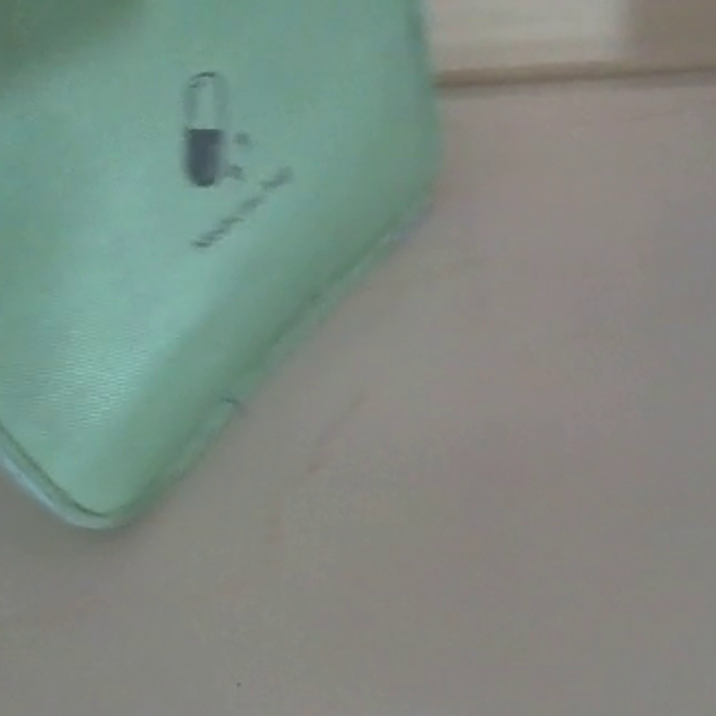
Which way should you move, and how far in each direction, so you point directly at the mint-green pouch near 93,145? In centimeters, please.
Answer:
8.5 cm to the left, 2.3 cm up.
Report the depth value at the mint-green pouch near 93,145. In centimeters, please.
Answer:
26.8 cm.
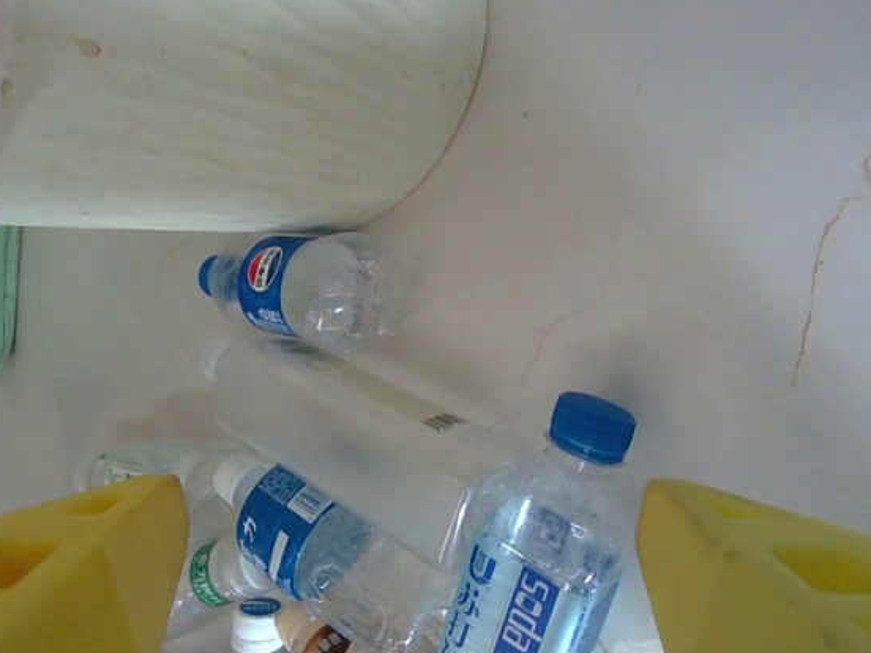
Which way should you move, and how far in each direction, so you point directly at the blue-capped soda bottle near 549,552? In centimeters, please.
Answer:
5.5 cm to the right, 13.1 cm down.
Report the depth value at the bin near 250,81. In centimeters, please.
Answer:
21.5 cm.
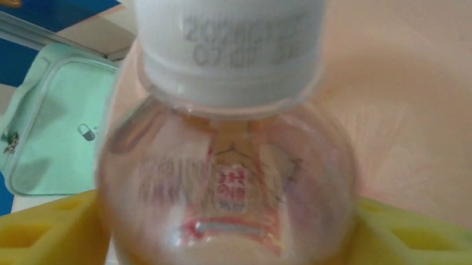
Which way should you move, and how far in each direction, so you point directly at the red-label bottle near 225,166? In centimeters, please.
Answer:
0.1 cm to the right, 2.2 cm up.
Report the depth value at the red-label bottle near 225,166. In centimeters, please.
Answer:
7.7 cm.
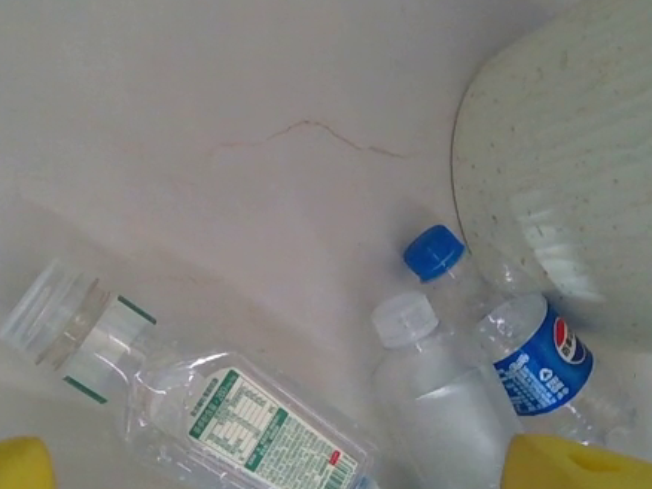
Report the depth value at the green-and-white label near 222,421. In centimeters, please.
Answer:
22.0 cm.
